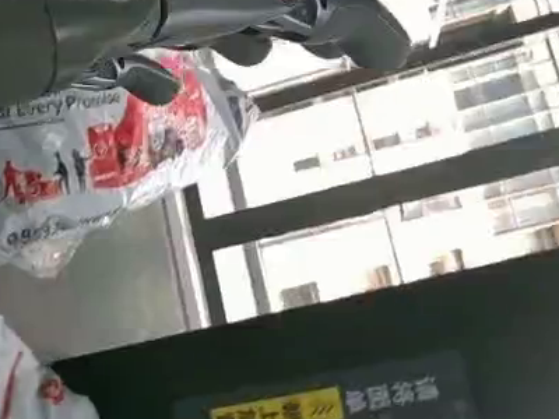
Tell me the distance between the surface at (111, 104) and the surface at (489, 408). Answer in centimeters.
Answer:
Looks like 25.8 centimeters.
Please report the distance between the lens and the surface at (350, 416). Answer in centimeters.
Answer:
It's about 35.0 centimeters away.
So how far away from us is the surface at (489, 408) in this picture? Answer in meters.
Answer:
The camera is 0.332 meters from the surface at (489, 408).
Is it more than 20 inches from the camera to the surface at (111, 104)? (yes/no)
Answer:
No.
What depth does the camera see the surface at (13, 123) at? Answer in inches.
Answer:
Maybe 10.1 inches.
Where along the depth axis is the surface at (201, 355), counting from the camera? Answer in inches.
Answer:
Looks like 15.0 inches.
